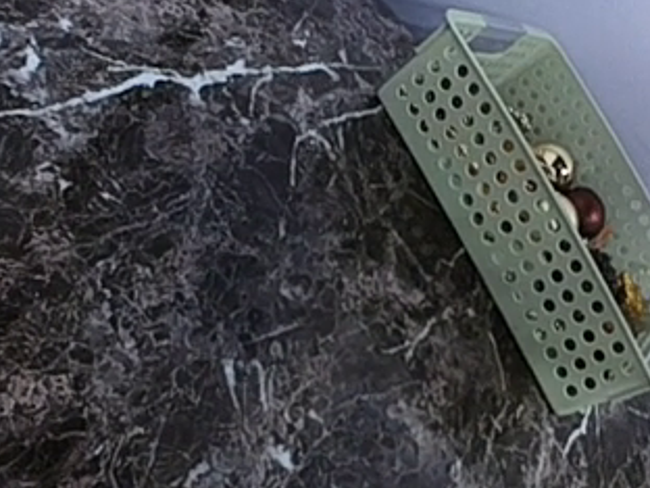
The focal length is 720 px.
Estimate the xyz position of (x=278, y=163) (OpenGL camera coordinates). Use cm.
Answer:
(-2.7, 4.6, -40.6)

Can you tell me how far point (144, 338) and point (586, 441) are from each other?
347 millimetres

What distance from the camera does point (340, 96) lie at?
1.583 ft

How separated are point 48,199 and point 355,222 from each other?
0.621 feet

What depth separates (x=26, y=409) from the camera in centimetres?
24.5

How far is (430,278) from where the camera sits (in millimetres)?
451

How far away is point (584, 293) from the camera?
17.15 inches

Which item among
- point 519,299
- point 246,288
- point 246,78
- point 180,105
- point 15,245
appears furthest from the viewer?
point 519,299

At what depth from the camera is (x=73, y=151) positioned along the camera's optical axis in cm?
31.7

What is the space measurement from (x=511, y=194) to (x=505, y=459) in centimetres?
17.2

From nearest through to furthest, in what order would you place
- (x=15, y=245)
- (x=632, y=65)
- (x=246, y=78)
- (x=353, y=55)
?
1. (x=15, y=245)
2. (x=246, y=78)
3. (x=353, y=55)
4. (x=632, y=65)

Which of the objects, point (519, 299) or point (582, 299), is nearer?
point (582, 299)

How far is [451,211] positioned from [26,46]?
29.8 centimetres

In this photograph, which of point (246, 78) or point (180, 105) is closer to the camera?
point (180, 105)

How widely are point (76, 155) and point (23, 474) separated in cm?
14.8

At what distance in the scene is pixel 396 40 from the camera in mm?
584

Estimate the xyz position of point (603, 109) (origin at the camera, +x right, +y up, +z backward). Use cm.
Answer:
(25.6, 13.0, -62.7)

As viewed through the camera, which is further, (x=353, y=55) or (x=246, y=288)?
(x=353, y=55)

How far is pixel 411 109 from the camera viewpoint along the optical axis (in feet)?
1.630

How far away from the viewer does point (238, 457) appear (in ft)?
0.970

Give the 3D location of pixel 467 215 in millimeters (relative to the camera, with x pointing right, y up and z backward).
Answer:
(97, 20, -484)

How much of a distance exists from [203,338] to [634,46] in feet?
1.586

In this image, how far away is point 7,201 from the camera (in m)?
0.281
